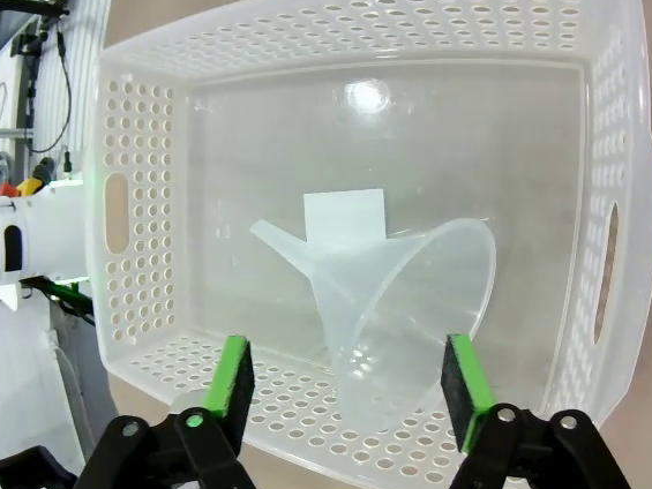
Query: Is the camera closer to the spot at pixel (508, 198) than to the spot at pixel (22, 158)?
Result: yes
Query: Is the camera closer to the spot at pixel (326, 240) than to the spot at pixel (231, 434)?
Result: no
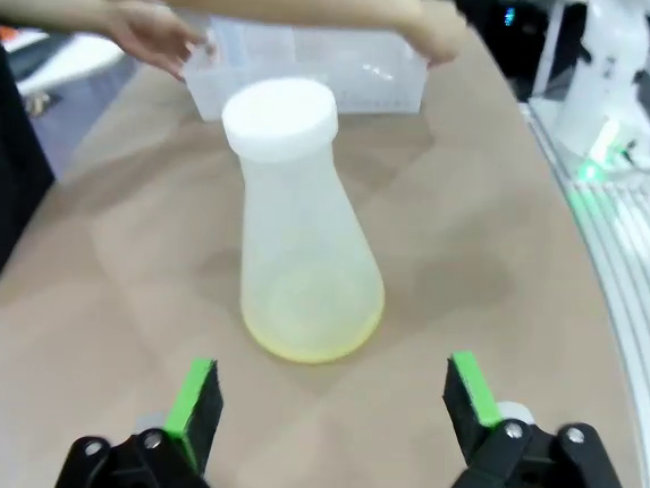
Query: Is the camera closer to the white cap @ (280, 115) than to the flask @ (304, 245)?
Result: yes
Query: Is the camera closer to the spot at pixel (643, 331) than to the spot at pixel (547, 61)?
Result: yes
